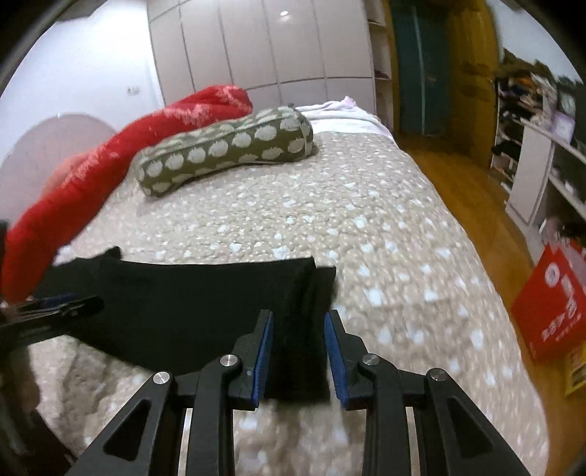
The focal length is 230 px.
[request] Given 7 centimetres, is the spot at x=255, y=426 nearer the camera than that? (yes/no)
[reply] No
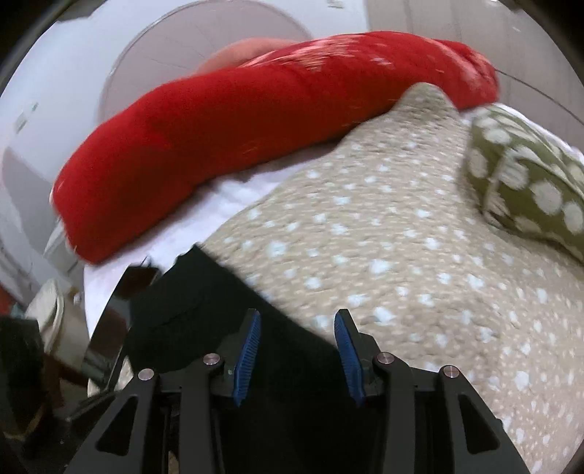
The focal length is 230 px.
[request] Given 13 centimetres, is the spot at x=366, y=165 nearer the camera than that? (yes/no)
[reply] No
